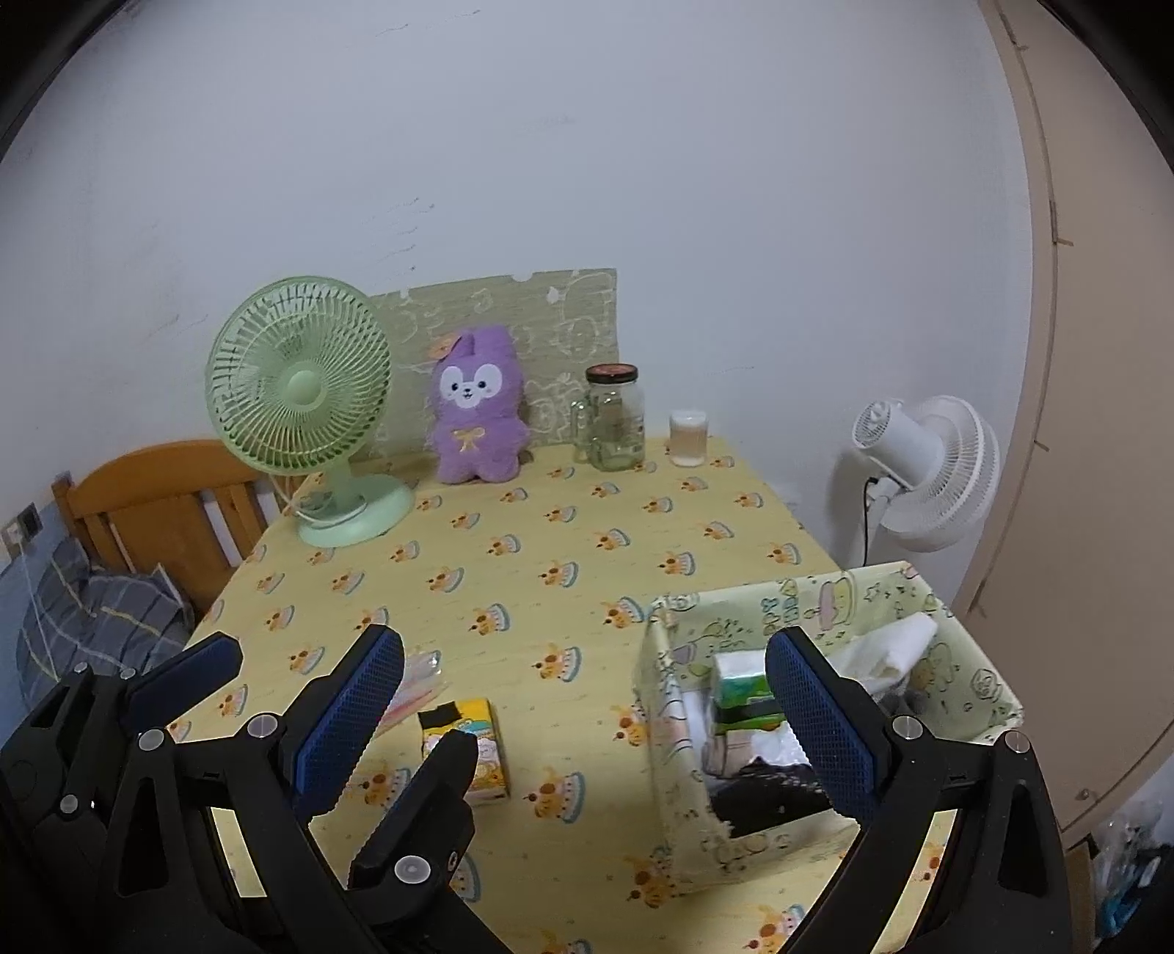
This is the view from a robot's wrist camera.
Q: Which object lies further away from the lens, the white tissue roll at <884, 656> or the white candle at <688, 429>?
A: the white candle
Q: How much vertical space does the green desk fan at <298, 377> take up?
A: approx. 11.8 in
